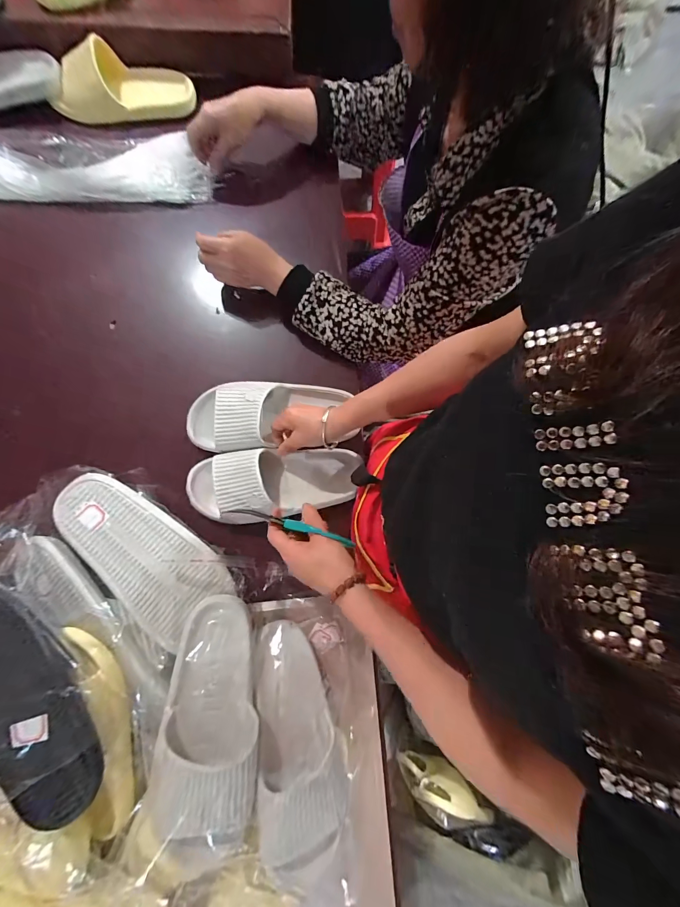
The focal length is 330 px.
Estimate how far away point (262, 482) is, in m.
0.46
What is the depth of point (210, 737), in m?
0.33
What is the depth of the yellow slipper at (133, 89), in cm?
63.0
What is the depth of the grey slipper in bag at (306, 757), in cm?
40.9
